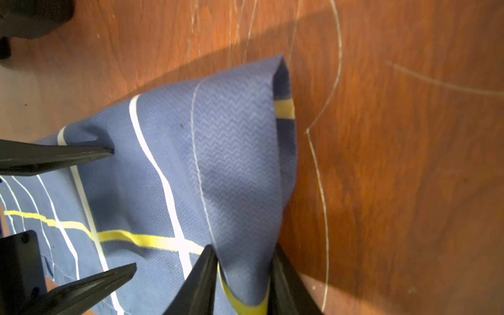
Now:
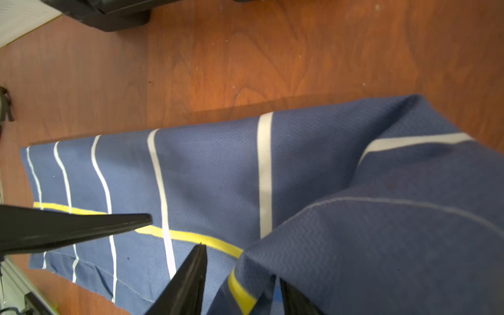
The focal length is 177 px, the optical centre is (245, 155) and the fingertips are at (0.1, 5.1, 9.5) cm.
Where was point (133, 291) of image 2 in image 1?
[60, 271]
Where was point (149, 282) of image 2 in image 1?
[65, 264]
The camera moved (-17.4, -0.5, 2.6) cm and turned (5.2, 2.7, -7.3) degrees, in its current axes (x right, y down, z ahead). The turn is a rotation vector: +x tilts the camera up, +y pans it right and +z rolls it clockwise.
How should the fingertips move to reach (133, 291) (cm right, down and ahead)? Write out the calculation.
In image 1: (60, 271)
Lens distortion: small
Corrected for the turn = (60, 271) rotated by (-5.2, -2.7, 7.3) degrees = (12, 274)
Shift in x = 12 - 133 = -121 px
Pixels from centre = 12 - 245 = -233 px
Depth = (focal length * move right - pixels from centre * move ahead) / shift = (177 * (-17.4) - (-233) * 2.6) / (-121) = (-3079.8 - (-605.8)) / (-121) = -2474 / (-121) = 20.4 cm
Right of the camera ~ -12.9 cm
Down from the camera ~ 14.7 cm
Offset = (right, down, depth) - fingertips = (-12.9, 14.7, 20.4) - (0.1, 5.1, 9.5) = (-13.0, 9.6, 10.9) cm
Would closing now pinch that exact spot? no
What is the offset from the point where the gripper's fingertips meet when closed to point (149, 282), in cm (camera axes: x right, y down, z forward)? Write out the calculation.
In image 1: (65, 264)
Lens distortion: small
Corrected for the turn = (65, 264) rotated by (-5.2, -2.7, 7.3) degrees = (20, 267)
Shift in x = 20 - 149 = -129 px
Pixels from centre = 20 - 245 = -225 px
Depth = (focal length * move right - pixels from centre * move ahead) / shift = (177 * (-17.4) - (-225) * 2.6) / (-129) = (-3079.8 - (-585)) / (-129) = -2494.8 / (-129) = 19.3 cm
Right of the camera ~ -10.4 cm
Down from the camera ~ 13.0 cm
Offset = (right, down, depth) - fingertips = (-10.4, 13.0, 19.3) - (0.1, 5.1, 9.5) = (-10.5, 7.9, 9.8) cm
Would closing now pinch that exact spot? no
